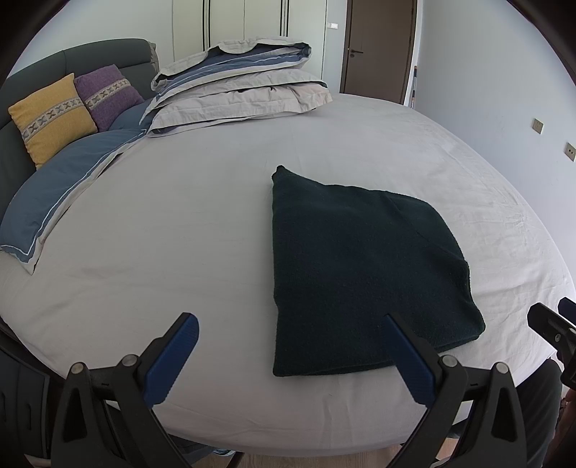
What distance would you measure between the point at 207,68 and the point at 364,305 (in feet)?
3.04

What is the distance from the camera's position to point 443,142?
67.0 centimetres

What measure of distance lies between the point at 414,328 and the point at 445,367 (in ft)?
0.44

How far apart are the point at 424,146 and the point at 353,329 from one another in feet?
2.37

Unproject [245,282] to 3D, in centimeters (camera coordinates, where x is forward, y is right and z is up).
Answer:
(24.4, -4.9, -3.8)

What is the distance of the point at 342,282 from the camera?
0.678 feet

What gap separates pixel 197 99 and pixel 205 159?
388 mm

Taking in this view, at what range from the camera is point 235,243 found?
28.3 cm

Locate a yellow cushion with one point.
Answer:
(52, 119)

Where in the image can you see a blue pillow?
(61, 191)

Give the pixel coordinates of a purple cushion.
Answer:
(108, 94)

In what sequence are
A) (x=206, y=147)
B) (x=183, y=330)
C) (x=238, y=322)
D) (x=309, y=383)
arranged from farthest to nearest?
(x=206, y=147), (x=238, y=322), (x=309, y=383), (x=183, y=330)

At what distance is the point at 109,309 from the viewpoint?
0.20m

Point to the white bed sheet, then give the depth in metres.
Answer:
[180,223], 0.311 metres

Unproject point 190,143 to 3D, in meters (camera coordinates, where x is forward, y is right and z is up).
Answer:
(0.544, -0.285, 0.306)

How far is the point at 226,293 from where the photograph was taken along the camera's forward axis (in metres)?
0.23

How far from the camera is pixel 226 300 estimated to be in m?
0.23

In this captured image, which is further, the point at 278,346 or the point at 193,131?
the point at 193,131

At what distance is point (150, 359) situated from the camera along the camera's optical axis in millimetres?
66

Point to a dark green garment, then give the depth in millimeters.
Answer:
(360, 266), 219 millimeters

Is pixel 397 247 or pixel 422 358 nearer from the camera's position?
pixel 422 358

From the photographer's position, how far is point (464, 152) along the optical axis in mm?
622
